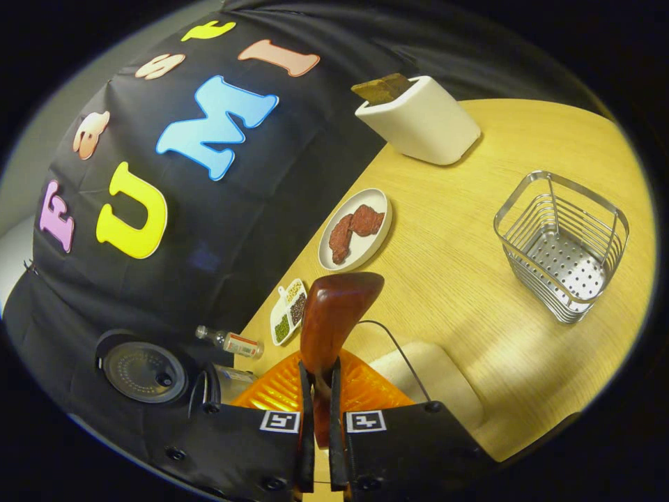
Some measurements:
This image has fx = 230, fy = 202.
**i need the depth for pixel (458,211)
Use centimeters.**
In camera coordinates, pixel (458,211) has a depth of 29.4 centimeters.

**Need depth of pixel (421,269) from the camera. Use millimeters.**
Pixel (421,269) lies at roughly 301 millimeters from the camera.

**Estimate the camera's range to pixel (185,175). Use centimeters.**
In camera coordinates, pixel (185,175) has a depth of 56.2 centimeters.

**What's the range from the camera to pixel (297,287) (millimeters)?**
Pixel (297,287) is at a depth of 539 millimeters.

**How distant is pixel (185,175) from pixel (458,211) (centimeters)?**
distance from pixel (458,211) to pixel (185,175) is roughly 74.0 centimeters

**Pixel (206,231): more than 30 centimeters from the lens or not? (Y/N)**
Y

